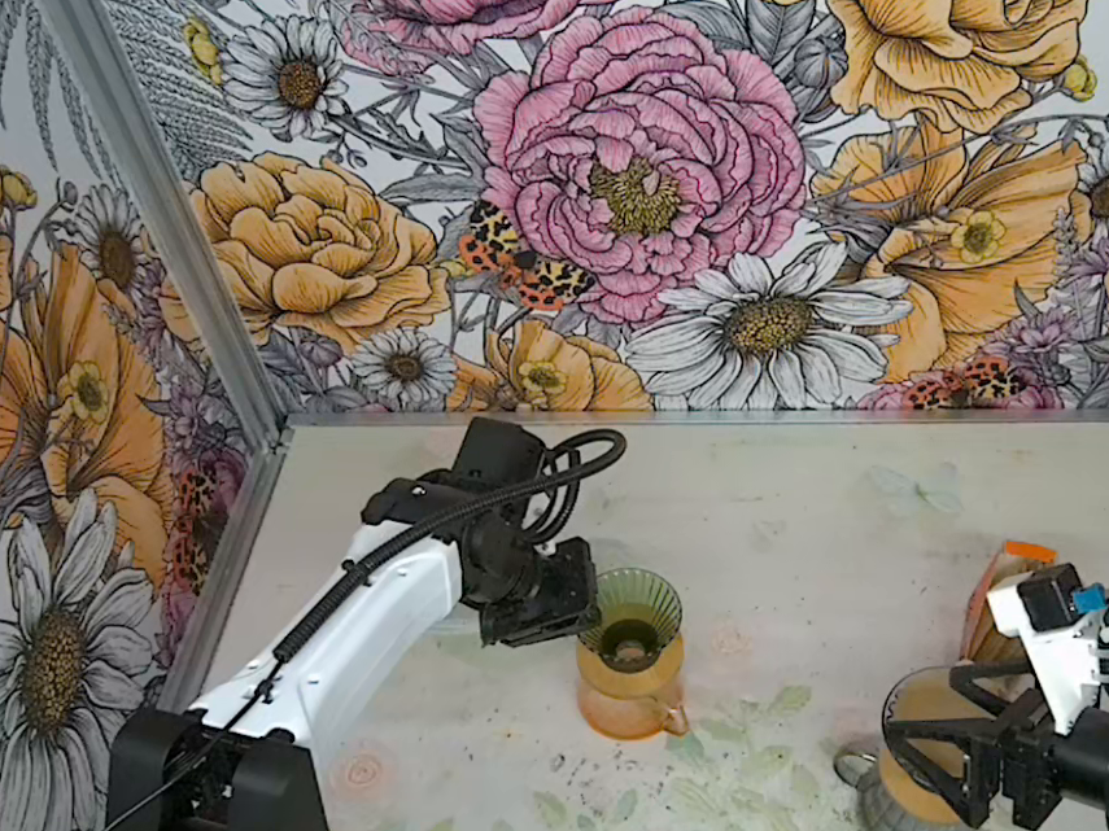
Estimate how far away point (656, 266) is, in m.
1.121
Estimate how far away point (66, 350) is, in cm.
89.3
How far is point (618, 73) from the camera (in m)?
0.953
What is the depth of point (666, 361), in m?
1.222
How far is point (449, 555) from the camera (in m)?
0.606
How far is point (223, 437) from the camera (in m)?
1.194
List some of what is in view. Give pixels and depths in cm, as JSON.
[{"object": "orange glass carafe", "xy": [627, 718], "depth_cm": 96.0}]
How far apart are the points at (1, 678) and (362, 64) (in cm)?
63.5
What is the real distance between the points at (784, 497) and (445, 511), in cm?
63.0
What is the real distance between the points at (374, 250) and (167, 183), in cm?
20.8
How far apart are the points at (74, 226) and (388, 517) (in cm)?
54.4
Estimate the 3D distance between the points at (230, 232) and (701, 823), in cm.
80.4
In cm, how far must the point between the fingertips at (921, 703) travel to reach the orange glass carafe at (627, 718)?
37.5
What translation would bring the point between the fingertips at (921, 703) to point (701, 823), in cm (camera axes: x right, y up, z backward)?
-14.8, -15.9, -24.2
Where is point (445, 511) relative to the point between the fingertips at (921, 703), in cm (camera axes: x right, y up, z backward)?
-30.5, 13.0, 6.2
